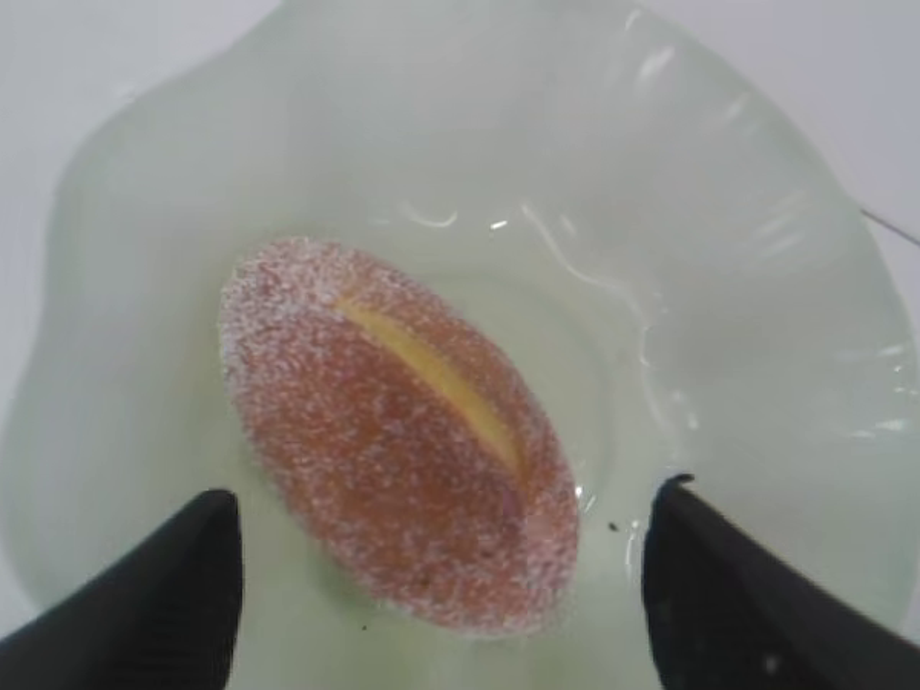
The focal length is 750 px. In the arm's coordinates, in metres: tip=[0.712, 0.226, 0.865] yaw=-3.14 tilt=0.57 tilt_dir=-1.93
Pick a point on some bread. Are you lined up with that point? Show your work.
Bread: pixel (399, 430)
Going straight down, the gripper lands at: (389, 520)
Error right in the picture ≈ 0.000 m
Error up in the picture ≈ 0.019 m
Picture right, in the arm's axes = (cos(yaw), sin(yaw)) = (cos(-3.14), sin(-3.14)) = (-1.000, -0.002)
Picture up, in the arm's axes = (-sin(yaw), cos(yaw)) = (0.002, -1.000)
Move = error right × picture right + error up × picture up = 0.000 × (-1.000, -0.002) + 0.019 × (0.002, -1.000) = (0.000, -0.019) m
New position = tip + move = (0.712, 0.226) + (0.000, -0.019) = (0.712, 0.207) m
Length of the move = √(0.000² + (-0.019)²) = 0.019 m
Lined up (within 0.02 m)? 0.019 < 0.02, so yes
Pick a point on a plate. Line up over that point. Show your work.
Plate: pixel (738, 308)
Going straight down, the gripper lands at: (389, 520)
Error right in the picture ≈ 0.105 m
Error up in the picture ≈ 0.058 m
Picture right, in the arm's axes = (cos(yaw), sin(yaw)) = (cos(-3.14), sin(-3.14)) = (-1.000, -0.002)
Picture up, in the arm's axes = (-sin(yaw), cos(yaw)) = (0.002, -1.000)
Move = error right × picture right + error up × picture up = 0.105 × (-1.000, -0.002) + 0.058 × (0.002, -1.000) = (-0.105, -0.058) m
New position = tip + move = (0.712, 0.226) + (-0.105, -0.058) = (0.607, 0.168) m
Length of the move = √((-0.105)² + (-0.058)²) = 0.120 m
Lined up before moving (within 0.02 m)? 0.120 ≥ 0.02, so no
